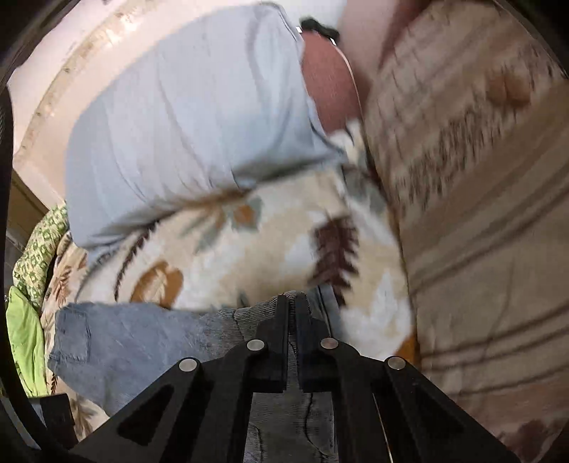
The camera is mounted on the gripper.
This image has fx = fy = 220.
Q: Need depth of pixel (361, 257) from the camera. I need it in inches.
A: 9.6
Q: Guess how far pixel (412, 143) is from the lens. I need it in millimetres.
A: 205
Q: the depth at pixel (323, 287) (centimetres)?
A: 23.3
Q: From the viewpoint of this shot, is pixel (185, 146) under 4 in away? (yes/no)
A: No.
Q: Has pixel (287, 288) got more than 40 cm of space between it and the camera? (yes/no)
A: No.
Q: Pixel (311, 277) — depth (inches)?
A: 9.8
